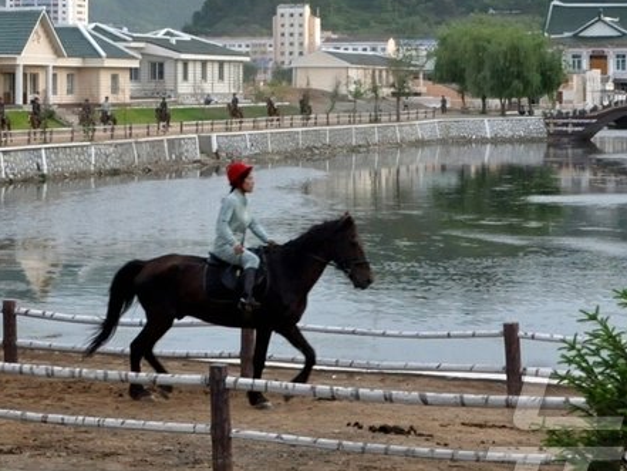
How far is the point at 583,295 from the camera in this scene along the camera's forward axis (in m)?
31.0

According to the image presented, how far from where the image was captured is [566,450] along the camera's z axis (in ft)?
33.6

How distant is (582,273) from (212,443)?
23.0m

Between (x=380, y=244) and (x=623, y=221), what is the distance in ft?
32.6

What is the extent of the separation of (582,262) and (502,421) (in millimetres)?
21805

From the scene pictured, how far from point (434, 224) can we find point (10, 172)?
18.1 meters

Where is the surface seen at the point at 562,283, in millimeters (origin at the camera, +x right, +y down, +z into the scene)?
(4345, 844, 32829)

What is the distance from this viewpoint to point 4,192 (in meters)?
54.9

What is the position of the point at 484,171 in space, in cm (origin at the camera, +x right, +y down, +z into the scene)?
(659, -252, 7199)

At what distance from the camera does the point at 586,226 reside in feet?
151

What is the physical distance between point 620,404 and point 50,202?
42.4 m

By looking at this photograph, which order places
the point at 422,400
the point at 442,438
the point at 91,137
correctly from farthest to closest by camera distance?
the point at 91,137 > the point at 442,438 > the point at 422,400

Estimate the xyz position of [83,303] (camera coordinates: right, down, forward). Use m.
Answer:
(-3.59, 1.08, 28.06)

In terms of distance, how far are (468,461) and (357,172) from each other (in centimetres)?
5731

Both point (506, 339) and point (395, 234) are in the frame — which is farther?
point (395, 234)

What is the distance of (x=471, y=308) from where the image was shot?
28934mm

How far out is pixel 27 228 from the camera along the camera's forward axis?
42670mm

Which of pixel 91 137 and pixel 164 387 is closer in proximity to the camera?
pixel 164 387

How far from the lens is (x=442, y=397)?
11.5 metres

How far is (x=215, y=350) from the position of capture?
21761 millimetres

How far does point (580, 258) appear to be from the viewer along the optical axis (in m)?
37.8

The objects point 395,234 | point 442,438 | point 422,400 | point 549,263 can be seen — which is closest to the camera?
point 422,400

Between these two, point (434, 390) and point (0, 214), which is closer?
point (434, 390)
